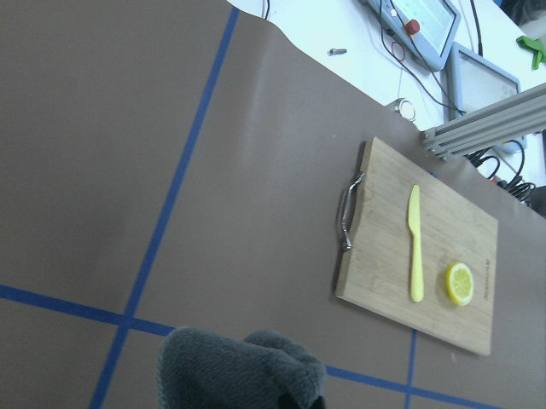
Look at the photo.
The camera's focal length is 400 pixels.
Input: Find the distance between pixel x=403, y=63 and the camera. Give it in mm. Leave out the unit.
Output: 858
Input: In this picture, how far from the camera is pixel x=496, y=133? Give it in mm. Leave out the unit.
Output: 588
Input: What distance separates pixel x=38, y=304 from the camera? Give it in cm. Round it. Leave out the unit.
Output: 33
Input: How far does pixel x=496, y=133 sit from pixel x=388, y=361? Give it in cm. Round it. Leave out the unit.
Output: 37
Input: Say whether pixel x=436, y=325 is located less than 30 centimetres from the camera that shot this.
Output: No.
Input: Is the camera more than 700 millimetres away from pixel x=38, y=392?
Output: No.
